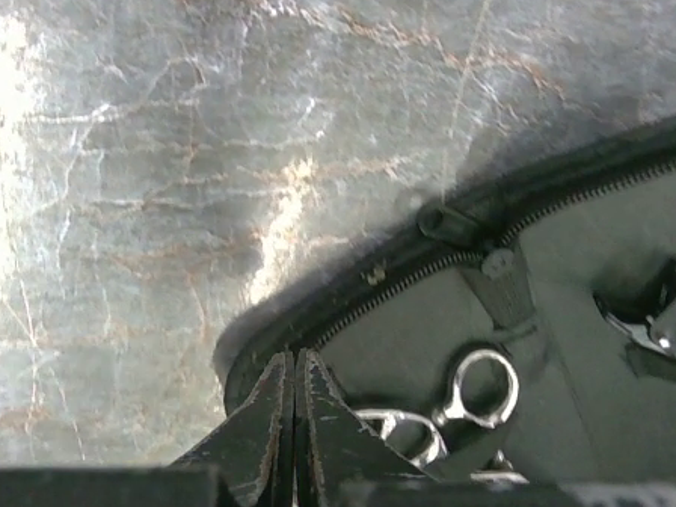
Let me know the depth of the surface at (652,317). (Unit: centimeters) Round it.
Looking through the camera, the surface at (652,317) is about 19 cm away.
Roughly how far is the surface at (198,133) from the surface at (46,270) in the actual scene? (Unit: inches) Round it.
Measured point to point, the surface at (198,133) and the surface at (46,270) are 2 in apart.
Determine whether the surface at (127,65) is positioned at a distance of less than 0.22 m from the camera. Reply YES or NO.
YES
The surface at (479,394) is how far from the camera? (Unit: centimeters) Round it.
The range from the camera to the surface at (479,394) is 21 cm.
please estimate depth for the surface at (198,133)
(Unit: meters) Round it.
The range from the camera to the surface at (198,133) is 0.15 m.
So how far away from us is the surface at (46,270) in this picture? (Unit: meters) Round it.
The estimated depth of the surface at (46,270) from the camera is 0.16 m.
